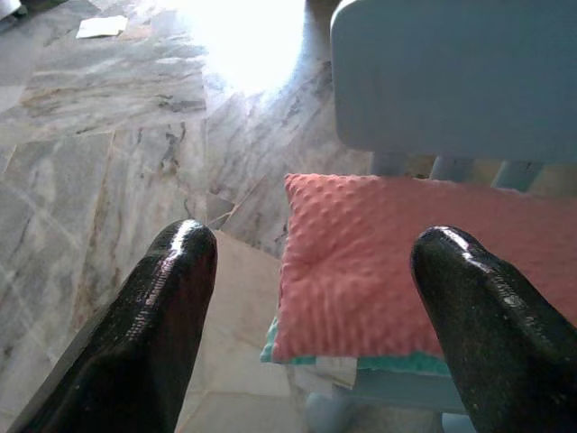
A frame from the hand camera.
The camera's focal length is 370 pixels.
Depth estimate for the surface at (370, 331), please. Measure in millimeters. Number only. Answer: 386
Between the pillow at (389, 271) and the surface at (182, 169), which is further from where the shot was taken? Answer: surface at (182, 169)
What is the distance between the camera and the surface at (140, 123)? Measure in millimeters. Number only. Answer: 1247
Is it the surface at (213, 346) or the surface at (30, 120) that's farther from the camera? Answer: surface at (30, 120)
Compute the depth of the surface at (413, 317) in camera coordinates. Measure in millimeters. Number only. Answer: 374
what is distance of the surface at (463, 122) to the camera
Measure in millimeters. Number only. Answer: 446
